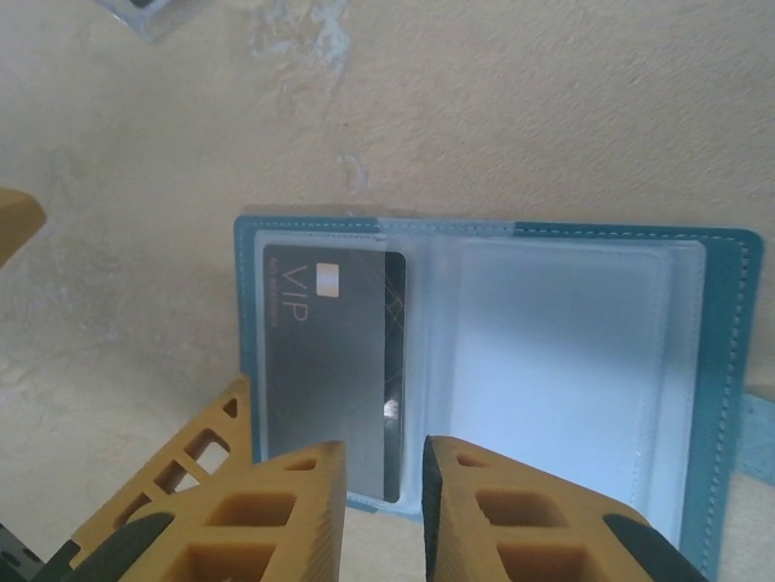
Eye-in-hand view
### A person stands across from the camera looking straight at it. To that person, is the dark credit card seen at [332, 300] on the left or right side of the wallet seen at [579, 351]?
Right.

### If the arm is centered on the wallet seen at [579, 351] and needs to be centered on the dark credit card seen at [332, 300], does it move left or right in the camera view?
Left.

